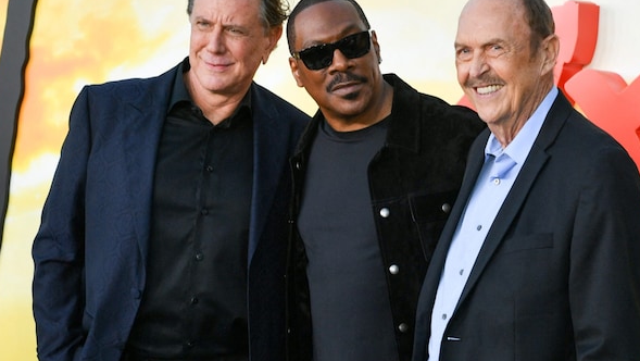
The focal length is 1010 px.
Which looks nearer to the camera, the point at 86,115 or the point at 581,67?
the point at 86,115

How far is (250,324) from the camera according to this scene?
2569 mm

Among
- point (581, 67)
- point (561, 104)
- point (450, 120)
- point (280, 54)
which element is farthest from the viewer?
point (280, 54)

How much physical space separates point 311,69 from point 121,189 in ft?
1.93

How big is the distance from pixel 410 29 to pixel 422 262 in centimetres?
178

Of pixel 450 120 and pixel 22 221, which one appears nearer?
pixel 450 120

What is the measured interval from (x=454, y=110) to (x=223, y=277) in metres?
0.73

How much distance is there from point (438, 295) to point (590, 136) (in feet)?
1.51

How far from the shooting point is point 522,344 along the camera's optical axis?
188cm

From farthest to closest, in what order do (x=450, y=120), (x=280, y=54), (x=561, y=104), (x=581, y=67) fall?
(x=280, y=54) → (x=581, y=67) → (x=450, y=120) → (x=561, y=104)

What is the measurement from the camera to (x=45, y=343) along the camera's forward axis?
269 cm

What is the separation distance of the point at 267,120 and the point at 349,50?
1.19ft

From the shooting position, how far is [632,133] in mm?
3127

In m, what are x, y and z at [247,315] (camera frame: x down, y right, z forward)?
(0.35, -0.19, 2.60)

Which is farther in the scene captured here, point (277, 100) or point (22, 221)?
point (22, 221)

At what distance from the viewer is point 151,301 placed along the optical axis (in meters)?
2.58

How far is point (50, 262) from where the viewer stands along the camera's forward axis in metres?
2.69

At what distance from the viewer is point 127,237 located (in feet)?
8.50

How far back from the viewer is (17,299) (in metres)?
5.09

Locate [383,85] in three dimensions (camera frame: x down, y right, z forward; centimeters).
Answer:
(-24, 16, 260)

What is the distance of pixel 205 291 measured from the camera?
257 cm

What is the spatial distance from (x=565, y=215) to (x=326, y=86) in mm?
853

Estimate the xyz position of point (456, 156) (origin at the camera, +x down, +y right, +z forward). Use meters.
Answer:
(-0.06, 0.33, 2.47)
